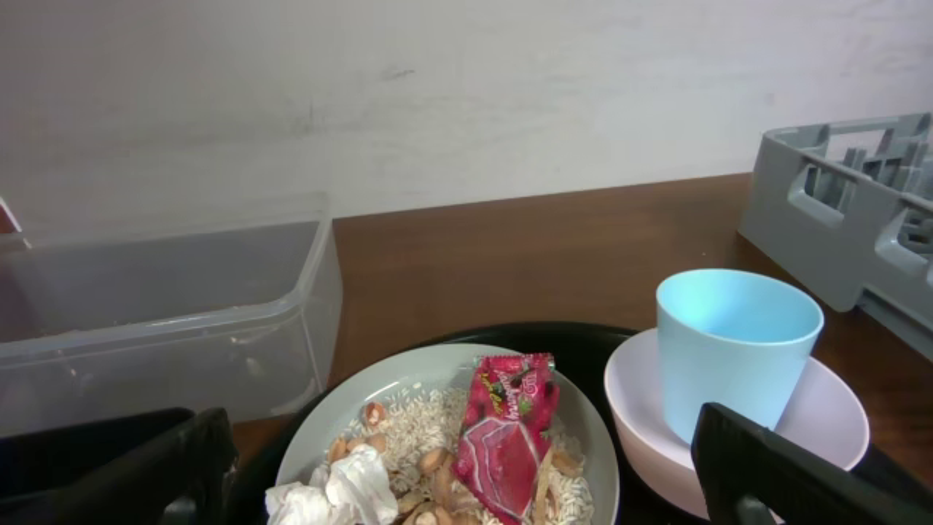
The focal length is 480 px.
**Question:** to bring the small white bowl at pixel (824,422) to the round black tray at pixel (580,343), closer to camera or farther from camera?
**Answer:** farther

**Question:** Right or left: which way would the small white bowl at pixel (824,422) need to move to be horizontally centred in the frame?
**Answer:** left

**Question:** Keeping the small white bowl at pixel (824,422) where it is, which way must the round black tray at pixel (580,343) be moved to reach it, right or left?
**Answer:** right

